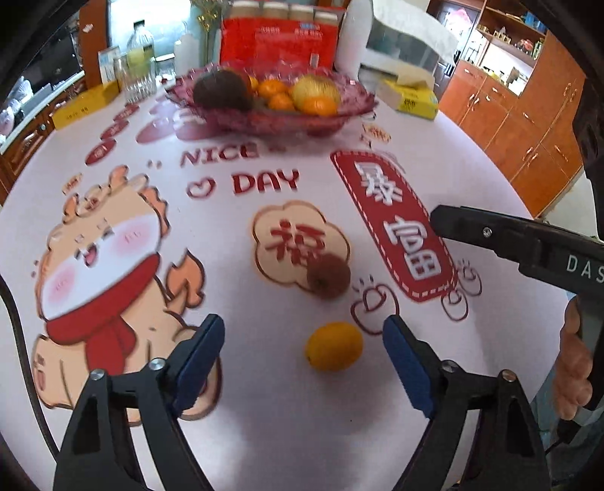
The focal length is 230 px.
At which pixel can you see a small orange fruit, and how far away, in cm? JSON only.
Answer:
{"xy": [334, 346], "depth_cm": 12.5}

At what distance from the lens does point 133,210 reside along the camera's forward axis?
17.9 centimetres

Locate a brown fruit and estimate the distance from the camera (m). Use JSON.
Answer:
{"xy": [329, 277], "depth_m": 0.153}

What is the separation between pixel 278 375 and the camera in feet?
0.444

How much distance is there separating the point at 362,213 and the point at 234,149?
162 mm

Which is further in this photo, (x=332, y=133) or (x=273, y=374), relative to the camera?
(x=332, y=133)

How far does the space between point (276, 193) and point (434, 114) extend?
0.504 meters

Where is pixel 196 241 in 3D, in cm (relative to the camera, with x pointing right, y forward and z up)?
(-8.4, 17.5, 1.2)

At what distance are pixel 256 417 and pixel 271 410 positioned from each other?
0.036ft

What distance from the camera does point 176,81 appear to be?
211 mm

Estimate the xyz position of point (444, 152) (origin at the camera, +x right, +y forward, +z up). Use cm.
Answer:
(27.7, 35.3, 19.9)

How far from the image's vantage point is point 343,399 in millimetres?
133

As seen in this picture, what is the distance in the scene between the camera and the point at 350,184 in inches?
9.44

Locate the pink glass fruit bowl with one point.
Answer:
(351, 110)

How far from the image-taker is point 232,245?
0.178m

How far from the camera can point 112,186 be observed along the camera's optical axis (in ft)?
0.623

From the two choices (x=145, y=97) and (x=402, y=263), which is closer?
(x=402, y=263)

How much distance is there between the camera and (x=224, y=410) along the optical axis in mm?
117

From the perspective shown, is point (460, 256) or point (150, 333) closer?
point (150, 333)

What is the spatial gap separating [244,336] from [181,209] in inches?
5.00
